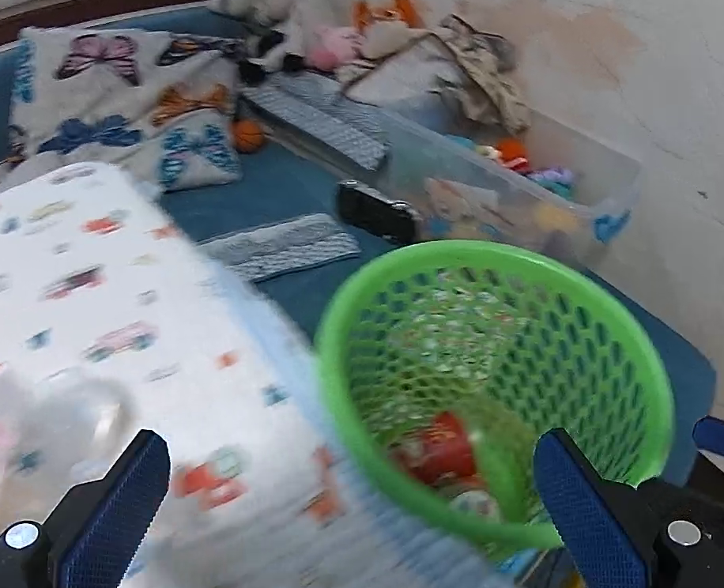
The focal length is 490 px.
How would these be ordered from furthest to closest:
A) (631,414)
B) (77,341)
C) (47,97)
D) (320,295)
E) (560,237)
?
(47,97), (320,295), (560,237), (631,414), (77,341)

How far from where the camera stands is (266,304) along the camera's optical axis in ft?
1.183

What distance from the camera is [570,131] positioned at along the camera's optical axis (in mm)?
867

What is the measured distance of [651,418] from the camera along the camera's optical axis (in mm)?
310

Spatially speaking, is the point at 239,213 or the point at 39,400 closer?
the point at 39,400

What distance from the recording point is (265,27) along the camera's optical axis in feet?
3.937

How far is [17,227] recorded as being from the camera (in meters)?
0.399

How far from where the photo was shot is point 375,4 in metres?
1.092

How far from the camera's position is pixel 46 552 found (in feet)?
0.202

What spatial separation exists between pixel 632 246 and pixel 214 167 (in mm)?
918

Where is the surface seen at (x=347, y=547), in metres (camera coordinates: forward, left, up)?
(0.224, 0.007, -0.128)

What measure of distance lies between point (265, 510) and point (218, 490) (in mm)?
28

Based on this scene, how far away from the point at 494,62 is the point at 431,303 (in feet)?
2.232

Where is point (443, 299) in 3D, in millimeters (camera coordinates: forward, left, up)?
(444, -74, -5)

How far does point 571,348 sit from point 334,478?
10.83 inches

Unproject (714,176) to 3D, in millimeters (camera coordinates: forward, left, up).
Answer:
(683, -627, 210)

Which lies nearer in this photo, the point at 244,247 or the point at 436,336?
the point at 436,336

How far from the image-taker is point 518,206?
0.717 m

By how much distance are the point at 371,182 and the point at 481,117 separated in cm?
27.3

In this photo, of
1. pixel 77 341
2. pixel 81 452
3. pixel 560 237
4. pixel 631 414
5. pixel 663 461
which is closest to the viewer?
pixel 81 452

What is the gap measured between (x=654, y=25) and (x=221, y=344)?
862 millimetres

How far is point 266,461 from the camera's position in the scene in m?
0.256
